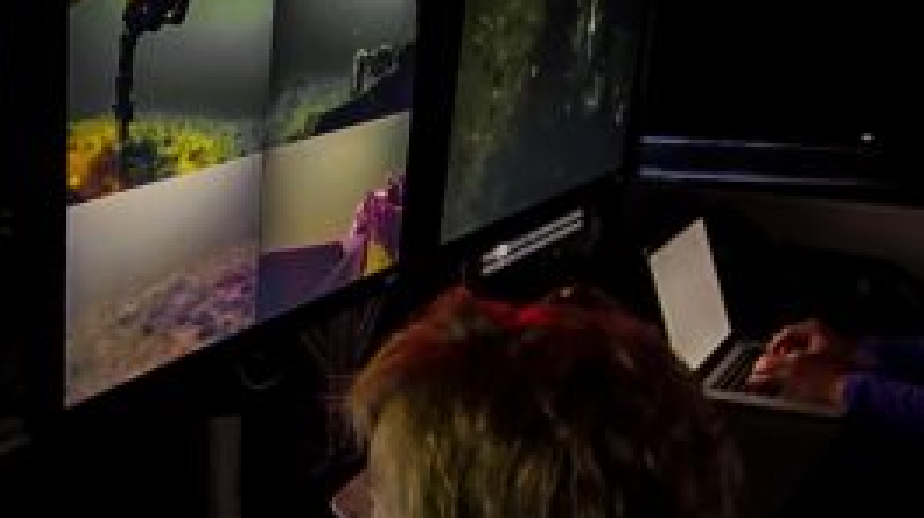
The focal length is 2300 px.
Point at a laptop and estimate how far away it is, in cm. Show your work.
Position in the image: (712, 323)
Edge pixels: (663, 246), (764, 407)
Size in pixels = sqrt((764 - 663)^2 + (407 - 246)^2) = 190 px
True size: about 29.5 cm
Distance from the camera = focal length * true size / size in pixels = 2300 * 29.5 / 190 = 357.1 cm
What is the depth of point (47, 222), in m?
2.163
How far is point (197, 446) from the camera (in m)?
2.603
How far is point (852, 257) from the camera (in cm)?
396.9
